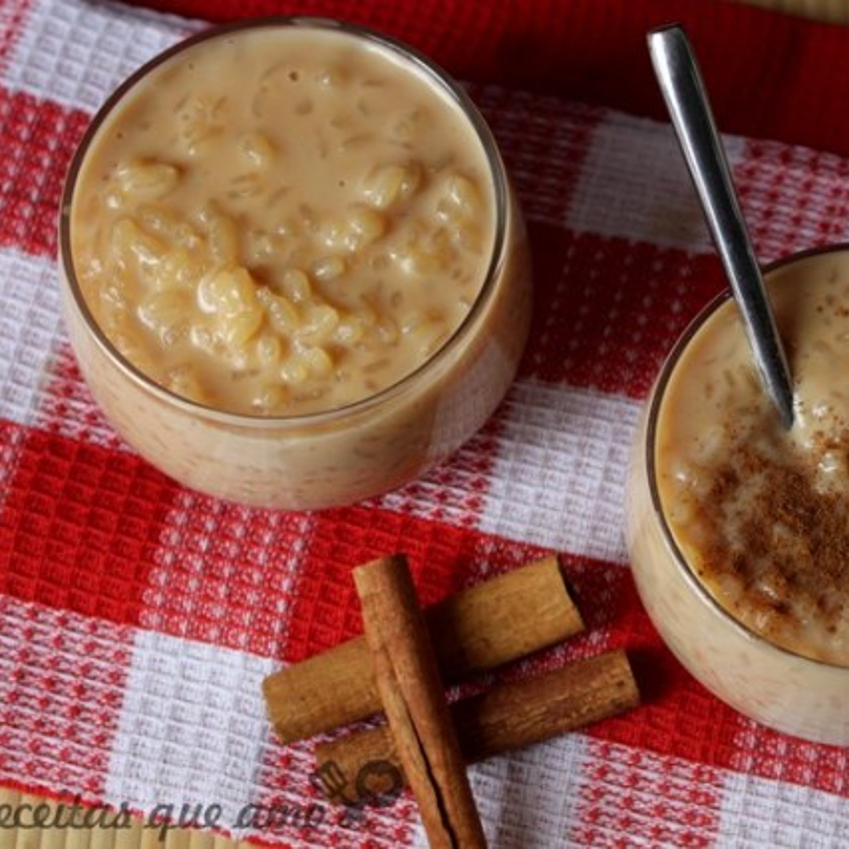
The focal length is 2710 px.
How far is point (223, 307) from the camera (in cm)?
53.1
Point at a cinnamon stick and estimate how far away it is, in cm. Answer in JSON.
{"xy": [496, 722], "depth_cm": 55.4}
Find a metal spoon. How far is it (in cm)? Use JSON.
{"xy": [720, 207], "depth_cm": 52.0}
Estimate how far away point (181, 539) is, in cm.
57.2
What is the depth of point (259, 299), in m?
0.531
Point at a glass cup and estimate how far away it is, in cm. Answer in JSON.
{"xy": [846, 684], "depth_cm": 50.4}
